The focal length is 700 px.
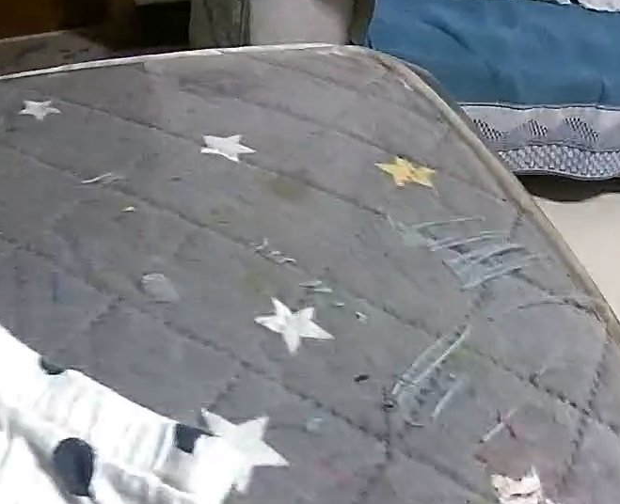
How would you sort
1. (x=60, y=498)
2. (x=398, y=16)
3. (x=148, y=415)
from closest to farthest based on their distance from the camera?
(x=60, y=498) → (x=148, y=415) → (x=398, y=16)

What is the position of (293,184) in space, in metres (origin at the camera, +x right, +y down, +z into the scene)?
(-0.007, -0.030, 0.314)

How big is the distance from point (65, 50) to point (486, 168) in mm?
1948

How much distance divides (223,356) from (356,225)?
9.2 centimetres

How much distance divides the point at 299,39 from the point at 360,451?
1.124m

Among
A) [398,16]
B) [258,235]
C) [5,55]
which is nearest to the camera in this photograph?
[258,235]

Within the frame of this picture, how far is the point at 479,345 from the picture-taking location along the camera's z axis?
0.246m

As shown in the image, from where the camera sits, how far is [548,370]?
240 mm

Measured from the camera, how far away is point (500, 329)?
9.99 inches

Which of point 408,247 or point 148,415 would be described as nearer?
point 148,415

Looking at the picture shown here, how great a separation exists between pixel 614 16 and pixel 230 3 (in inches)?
42.95

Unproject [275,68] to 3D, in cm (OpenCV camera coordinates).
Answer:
(-1.7, -11.1, 41.2)

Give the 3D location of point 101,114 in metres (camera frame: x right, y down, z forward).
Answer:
(-0.107, -0.076, 0.357)

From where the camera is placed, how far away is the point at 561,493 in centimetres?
20.1

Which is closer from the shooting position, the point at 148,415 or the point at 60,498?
the point at 60,498

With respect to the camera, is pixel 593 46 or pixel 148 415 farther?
pixel 593 46

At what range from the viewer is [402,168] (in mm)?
333

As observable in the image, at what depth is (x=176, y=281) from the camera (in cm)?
25.8

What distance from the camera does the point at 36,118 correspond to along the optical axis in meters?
0.352

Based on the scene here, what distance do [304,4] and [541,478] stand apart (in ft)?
3.659

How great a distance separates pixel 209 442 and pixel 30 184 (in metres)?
0.166

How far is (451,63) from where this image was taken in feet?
4.304

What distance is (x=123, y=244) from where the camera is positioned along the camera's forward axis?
273 mm
